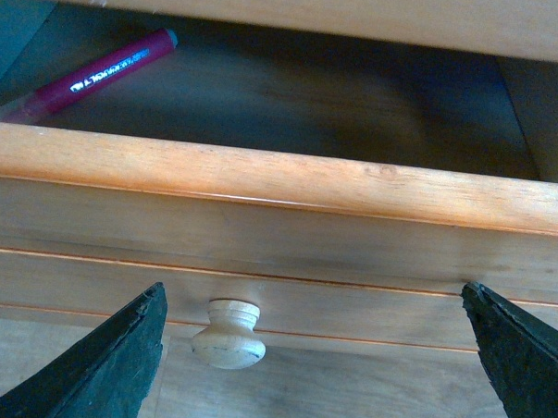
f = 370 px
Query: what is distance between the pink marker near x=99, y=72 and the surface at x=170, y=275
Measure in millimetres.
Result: 174
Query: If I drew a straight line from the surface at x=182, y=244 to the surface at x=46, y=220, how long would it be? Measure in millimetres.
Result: 30
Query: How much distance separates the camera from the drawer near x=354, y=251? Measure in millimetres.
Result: 82
